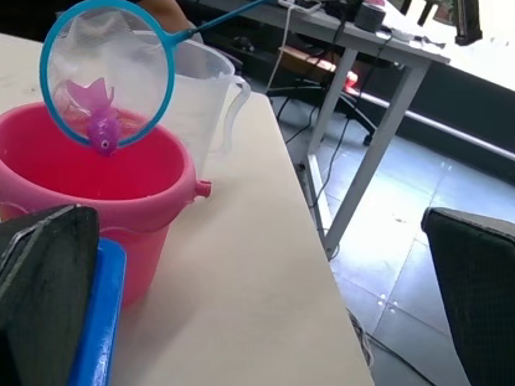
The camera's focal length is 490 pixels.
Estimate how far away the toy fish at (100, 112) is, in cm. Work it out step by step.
True size: about 3.4 cm
Edges: (88, 86), (116, 148)
Size in pixels = sqrt((116 - 88)^2 + (148 - 86)^2) = 68 px
Distance from the camera = focal length * true size / size in pixels = 490 * 3.4 / 68 = 24.5 cm
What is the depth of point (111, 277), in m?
0.214
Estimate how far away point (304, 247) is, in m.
0.418
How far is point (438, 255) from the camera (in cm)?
9.5
